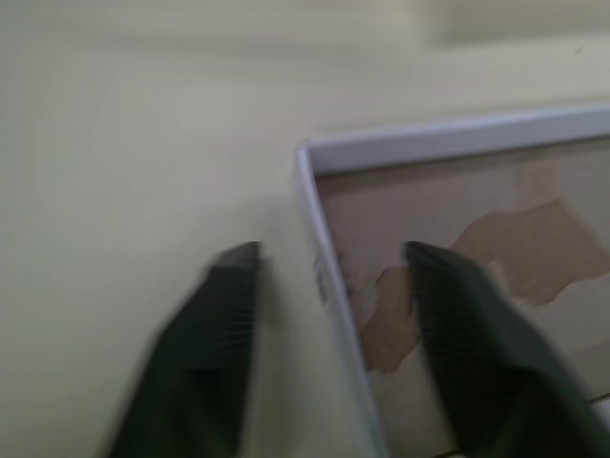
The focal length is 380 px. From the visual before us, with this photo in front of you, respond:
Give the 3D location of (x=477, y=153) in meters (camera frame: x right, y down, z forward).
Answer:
(0.062, -0.026, 0.131)

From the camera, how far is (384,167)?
0.121 meters

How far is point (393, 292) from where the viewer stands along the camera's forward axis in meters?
0.106

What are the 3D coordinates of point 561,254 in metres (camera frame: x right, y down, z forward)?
(0.090, 0.009, 0.128)

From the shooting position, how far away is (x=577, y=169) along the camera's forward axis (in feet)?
0.466

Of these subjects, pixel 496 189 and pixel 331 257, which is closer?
pixel 331 257

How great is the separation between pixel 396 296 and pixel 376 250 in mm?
15

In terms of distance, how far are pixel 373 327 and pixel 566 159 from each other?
0.107 meters

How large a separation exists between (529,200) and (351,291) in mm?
79

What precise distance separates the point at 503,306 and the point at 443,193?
0.064 metres

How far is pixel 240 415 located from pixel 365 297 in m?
0.045

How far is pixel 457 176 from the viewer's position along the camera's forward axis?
0.418 ft

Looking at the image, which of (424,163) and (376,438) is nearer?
(376,438)

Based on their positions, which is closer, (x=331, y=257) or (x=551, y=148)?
(x=331, y=257)

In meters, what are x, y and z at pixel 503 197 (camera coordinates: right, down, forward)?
(0.071, -0.011, 0.130)

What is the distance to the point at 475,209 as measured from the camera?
12.6 cm

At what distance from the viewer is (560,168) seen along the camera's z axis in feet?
0.462

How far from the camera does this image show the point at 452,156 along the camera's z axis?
0.127 metres

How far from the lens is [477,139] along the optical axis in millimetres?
127

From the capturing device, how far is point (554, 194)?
5.37 inches
